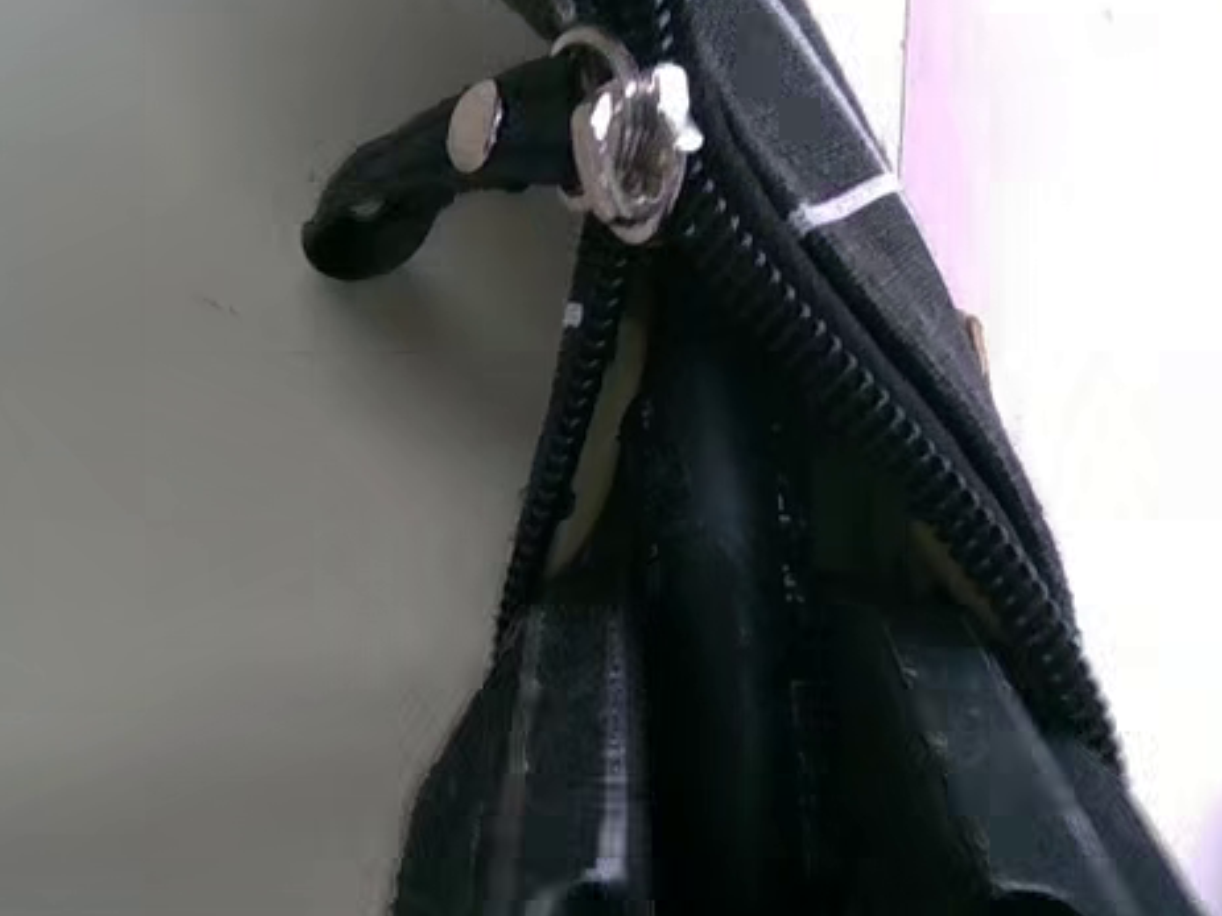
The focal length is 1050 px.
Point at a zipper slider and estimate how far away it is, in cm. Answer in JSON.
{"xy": [637, 135], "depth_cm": 6.9}
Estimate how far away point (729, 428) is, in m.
0.08
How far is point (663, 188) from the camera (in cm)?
6.8
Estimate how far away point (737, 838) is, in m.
0.07
